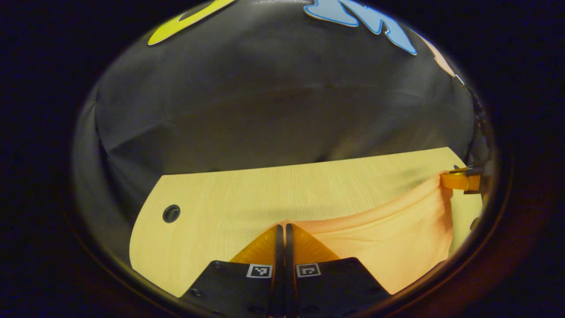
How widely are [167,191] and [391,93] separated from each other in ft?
2.053

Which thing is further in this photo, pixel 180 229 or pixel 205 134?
pixel 205 134

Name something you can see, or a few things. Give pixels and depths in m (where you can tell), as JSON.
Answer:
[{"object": "wooden table", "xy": [229, 207], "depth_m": 0.238}, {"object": "orange shirt", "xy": [388, 247]}]

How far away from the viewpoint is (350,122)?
26.8 centimetres

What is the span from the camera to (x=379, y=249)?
0.129m

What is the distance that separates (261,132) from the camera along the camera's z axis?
273 millimetres

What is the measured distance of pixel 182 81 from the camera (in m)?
0.179

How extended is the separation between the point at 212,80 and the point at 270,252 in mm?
290

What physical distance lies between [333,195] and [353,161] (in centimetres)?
13.1

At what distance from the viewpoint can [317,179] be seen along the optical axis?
0.282 meters

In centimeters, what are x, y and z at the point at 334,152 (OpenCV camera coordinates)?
(12.4, -2.6, 31.4)

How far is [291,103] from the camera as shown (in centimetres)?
23.9

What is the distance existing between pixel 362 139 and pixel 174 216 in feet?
1.543

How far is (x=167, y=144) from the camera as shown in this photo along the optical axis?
0.858 feet

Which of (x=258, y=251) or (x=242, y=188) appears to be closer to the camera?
(x=258, y=251)

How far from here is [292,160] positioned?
1.061 ft

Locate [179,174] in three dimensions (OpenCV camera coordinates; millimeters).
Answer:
(-297, 43, 332)
